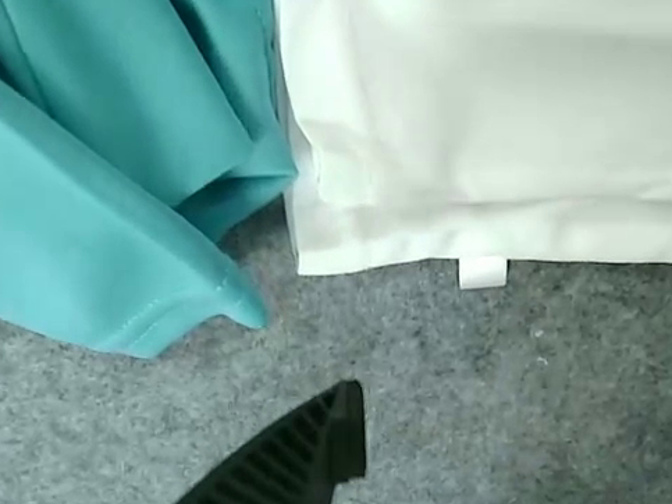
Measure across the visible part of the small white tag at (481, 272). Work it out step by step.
Actual span ≈ 1.4 cm
Opposite edges: (458, 272), (507, 272)
Span in pixels = 507 - 458 = 49 px
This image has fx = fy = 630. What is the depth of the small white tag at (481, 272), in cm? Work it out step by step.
Distance = focal length · actual span / span in pixels = 630 · 1.4 / 49 = 18.0 cm
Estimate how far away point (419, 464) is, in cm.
21.3
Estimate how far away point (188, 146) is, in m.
0.132
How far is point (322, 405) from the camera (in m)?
0.120
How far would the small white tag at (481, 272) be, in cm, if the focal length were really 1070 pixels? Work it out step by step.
Distance = focal length · actual span / span in pixels = 1070 · 1.4 / 49 = 30.6 cm
